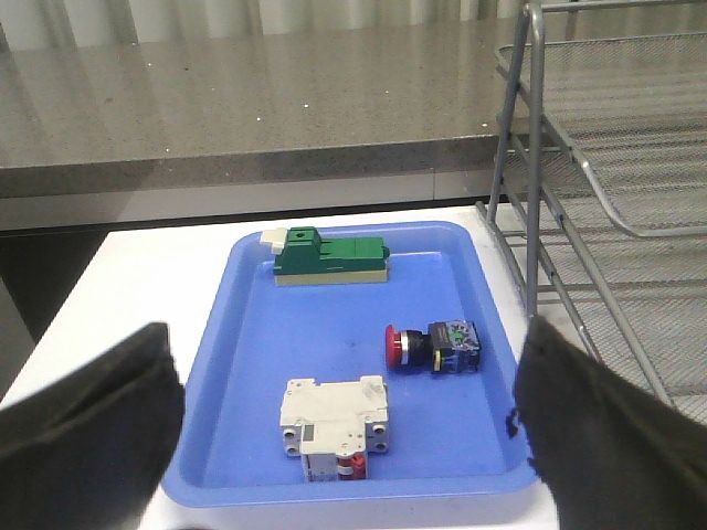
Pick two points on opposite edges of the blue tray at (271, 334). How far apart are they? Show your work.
Actual span ~ 25.6 cm
Opposite edges: (193, 369), (513, 355)
Span in pixels = sqrt((513 - 193)**2 + (369 - 355)**2) = 320 px
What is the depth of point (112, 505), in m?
0.083
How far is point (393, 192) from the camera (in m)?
0.685
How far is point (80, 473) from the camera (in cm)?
7.4
